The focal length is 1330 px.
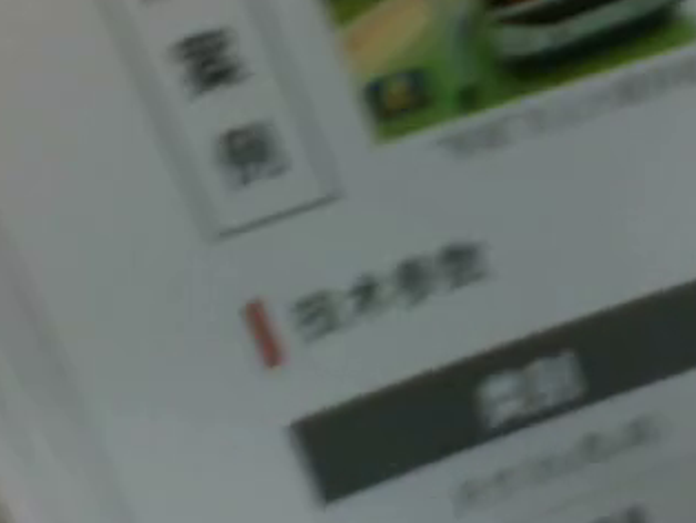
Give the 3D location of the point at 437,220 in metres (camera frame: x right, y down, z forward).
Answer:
(0.009, -0.004, 0.132)

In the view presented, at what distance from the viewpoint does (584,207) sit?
13.4 centimetres

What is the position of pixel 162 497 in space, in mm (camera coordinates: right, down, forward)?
(-18, 23, 129)

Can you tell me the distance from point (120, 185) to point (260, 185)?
0.52 inches

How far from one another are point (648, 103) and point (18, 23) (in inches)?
2.43

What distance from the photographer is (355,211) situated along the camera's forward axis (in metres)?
0.13

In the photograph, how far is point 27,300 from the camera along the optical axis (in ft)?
0.42

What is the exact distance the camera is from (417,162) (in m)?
0.13

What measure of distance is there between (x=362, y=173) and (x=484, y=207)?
0.01 m

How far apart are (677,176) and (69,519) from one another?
6.9 centimetres

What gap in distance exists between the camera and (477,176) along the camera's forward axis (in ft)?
0.44

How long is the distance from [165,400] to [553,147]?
0.05 m

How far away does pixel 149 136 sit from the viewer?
12.9cm

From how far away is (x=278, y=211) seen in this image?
130 mm

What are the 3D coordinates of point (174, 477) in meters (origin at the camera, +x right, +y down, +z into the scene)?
(-0.017, 0.021, 0.129)

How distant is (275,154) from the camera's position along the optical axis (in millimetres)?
130

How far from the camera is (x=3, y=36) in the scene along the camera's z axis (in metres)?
0.13

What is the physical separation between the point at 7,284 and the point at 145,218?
0.01 meters
